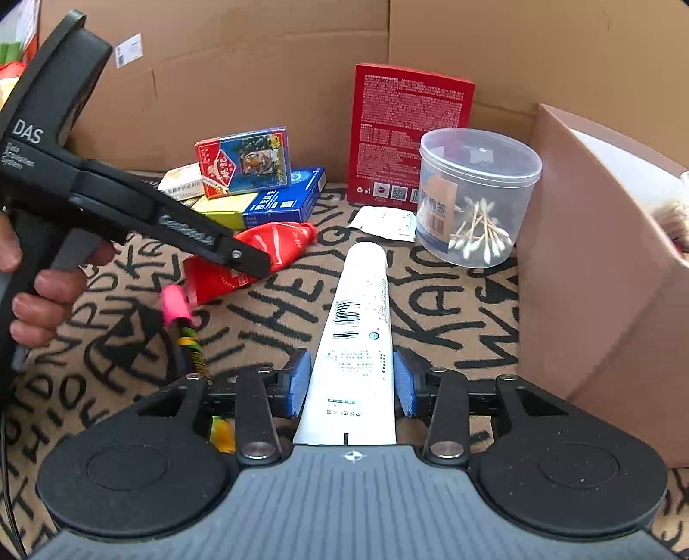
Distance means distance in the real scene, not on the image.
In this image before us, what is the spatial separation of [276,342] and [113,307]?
0.149m

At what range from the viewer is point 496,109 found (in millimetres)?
257

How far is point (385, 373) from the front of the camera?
11.9 centimetres

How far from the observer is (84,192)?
0.296ft

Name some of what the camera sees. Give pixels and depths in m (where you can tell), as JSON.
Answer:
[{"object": "brown cardboard box", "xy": [603, 267], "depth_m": 0.089}, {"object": "pink-capped marker", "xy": [181, 318]}, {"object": "letter-printed tan mat", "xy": [267, 318], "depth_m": 0.197}, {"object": "cardboard wall", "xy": [258, 77], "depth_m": 0.311}]

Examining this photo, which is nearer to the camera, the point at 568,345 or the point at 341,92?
the point at 568,345

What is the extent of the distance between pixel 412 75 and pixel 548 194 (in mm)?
146

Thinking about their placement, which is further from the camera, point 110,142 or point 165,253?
point 110,142

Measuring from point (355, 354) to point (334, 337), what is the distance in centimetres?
1.5

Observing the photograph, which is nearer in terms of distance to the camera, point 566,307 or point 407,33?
point 566,307

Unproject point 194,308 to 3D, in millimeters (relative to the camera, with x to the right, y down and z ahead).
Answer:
(-111, 20, 204)

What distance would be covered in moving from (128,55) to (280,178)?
37.6 centimetres

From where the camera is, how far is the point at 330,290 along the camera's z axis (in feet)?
0.721

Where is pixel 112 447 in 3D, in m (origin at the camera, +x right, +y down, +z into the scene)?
(-0.050, 0.035, 0.046)

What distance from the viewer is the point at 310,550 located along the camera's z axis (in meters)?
0.034

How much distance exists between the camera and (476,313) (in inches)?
8.02

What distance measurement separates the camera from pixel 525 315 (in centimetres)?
18.4

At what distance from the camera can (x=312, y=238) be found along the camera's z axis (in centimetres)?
26.3
